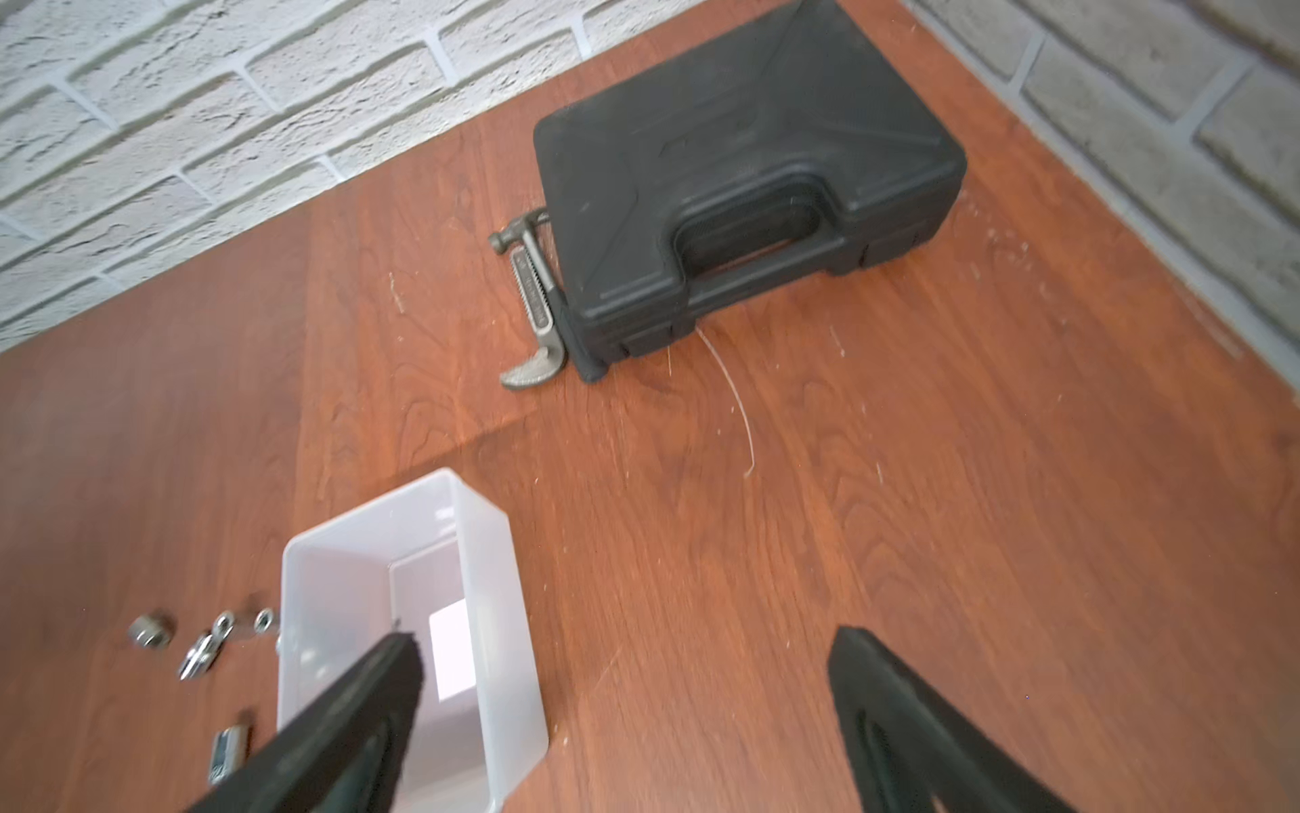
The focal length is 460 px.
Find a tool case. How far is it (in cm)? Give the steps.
Position in the image: (745, 161)
Endpoints: (556, 247), (919, 99)
Apparent size = sqrt((919 - 556)**2 + (247 - 99)**2) = 392 px
Real size ~ 23.5 cm
Distance = focal length * real size / apparent size = 460 * 23.5 / 392 = 27.6 cm
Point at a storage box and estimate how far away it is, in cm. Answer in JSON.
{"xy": [396, 500], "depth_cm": 24.9}
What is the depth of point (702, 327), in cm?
32.0
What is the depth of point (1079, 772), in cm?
19.9
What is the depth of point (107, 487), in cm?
41.5
